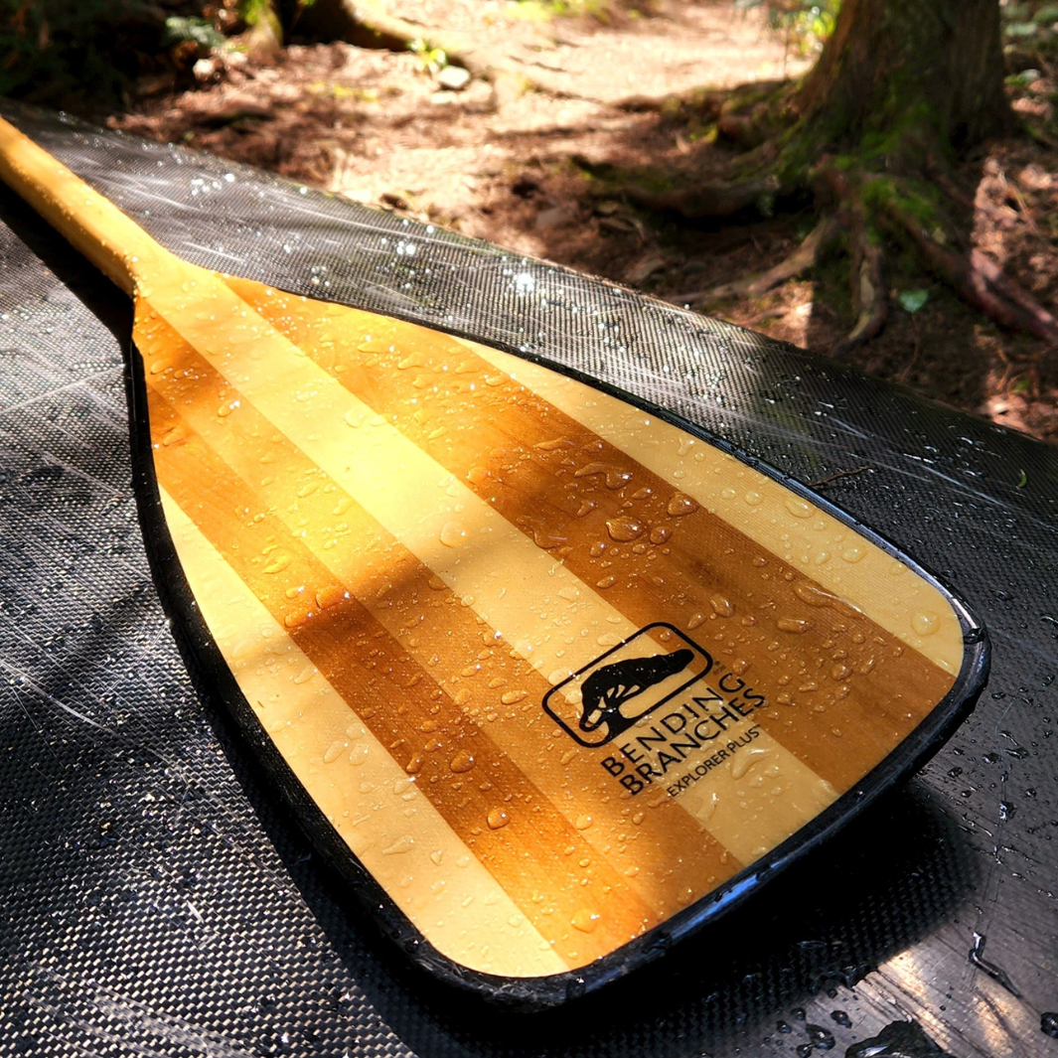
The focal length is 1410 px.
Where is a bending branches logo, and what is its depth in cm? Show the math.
Pixel: (627, 683)
Edges: (556, 721), (696, 644)
Span in the image = sqrt((696 - 556)^2 + (721 - 644)^2) = 160 px
Actual span: about 5.6 cm
Distance from the camera = focal length * actual span / span in the image = 1410 * 5.6 / 160 = 49.3 cm
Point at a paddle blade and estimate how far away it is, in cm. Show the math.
Pixel: (523, 632)
Edges: (142, 409), (846, 816)
Span in the image = sqrt((846 - 142)^2 + (816 - 409)^2) = 813 px
Actual span: about 29.4 cm
Distance from the camera = focal length * actual span / span in the image = 1410 * 29.4 / 813 = 51.0 cm
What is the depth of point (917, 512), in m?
0.56
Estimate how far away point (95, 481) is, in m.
0.59
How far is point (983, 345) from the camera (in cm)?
76.2
